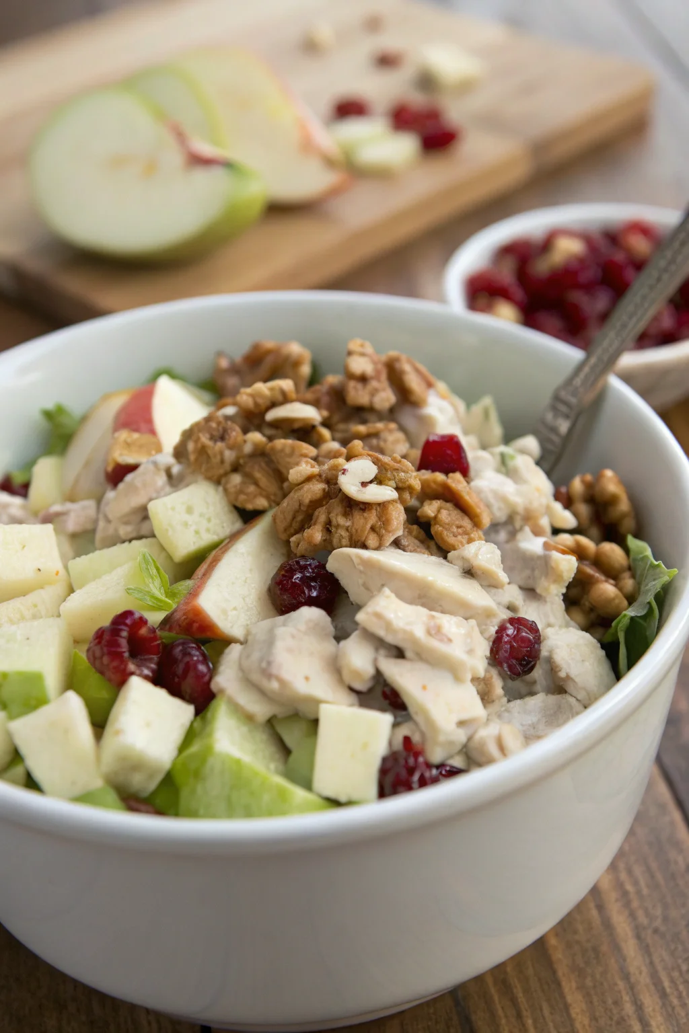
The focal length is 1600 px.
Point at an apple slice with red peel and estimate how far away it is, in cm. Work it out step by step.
Pixel: (231, 586)
Edges: (192, 636), (275, 530)
Size in the image = sqrt((275 - 192)**2 + (636 - 530)**2) = 135 px
Actual size ~ 2.9 cm
Depth = focal length * actual size / size in the image = 1600 * 2.9 / 135 = 34.4 cm
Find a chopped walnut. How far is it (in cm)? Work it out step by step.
Pixel: (264, 367)
Edges: (214, 375), (310, 358)
Size in the image = sqrt((310 - 214)**2 + (375 - 358)**2) = 97 px
Actual size ~ 2.5 cm
Depth = focal length * actual size / size in the image = 1600 * 2.5 / 97 = 41.2 cm
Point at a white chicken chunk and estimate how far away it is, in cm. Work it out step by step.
Pixel: (426, 634)
Edges: (363, 606), (486, 662)
Size in the image = sqrt((486 - 363)**2 + (662 - 606)**2) = 135 px
Actual size ~ 2.7 cm
Depth = focal length * actual size / size in the image = 1600 * 2.7 / 135 = 32.0 cm
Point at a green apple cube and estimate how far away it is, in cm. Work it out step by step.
Pixel: (237, 771)
Edges: (187, 742), (319, 810)
Size in the image = sqrt((319 - 187)**2 + (810 - 742)**2) = 148 px
Actual size ~ 2.8 cm
Depth = focal length * actual size / size in the image = 1600 * 2.8 / 148 = 30.3 cm
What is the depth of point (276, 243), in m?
0.565
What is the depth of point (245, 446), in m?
0.372
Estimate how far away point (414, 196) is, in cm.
59.0
